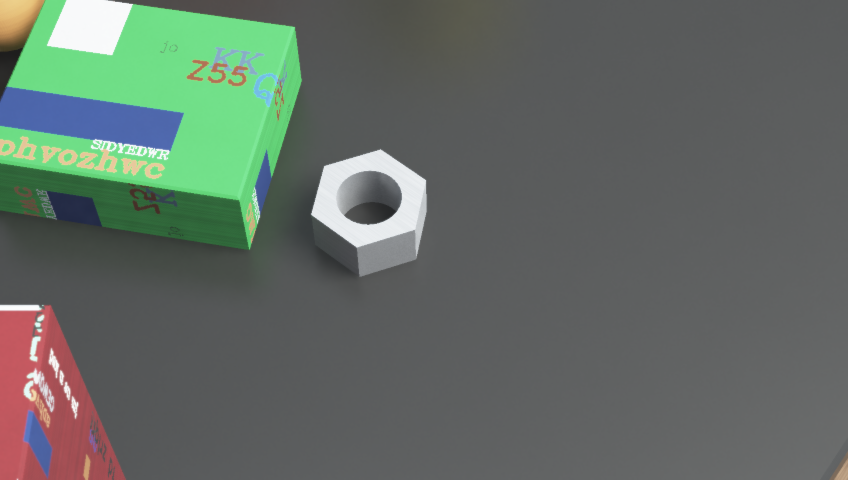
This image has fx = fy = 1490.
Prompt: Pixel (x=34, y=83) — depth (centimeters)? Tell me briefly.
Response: Around 46.5 cm.

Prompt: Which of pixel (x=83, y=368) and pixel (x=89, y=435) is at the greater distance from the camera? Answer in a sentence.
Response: The farther one is pixel (x=83, y=368).

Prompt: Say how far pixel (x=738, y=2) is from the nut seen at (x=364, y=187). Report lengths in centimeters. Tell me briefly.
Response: Best guess: 15.4 cm.

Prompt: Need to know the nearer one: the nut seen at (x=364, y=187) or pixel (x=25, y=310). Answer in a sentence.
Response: Pixel (x=25, y=310) is in front.

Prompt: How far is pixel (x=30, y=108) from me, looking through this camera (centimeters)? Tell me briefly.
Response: 46.0 cm or so.

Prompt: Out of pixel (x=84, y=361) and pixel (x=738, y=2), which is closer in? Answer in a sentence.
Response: That would be pixel (x=84, y=361).

